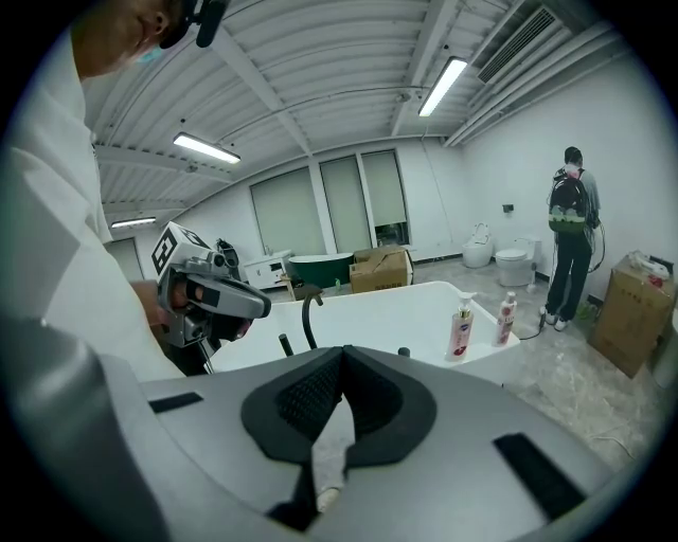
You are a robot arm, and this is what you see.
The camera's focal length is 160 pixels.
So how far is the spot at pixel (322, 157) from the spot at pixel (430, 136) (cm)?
About 226 cm.
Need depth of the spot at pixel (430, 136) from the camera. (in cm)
Its depth is about 240 cm.
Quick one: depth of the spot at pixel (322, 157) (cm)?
Approximately 286 cm.
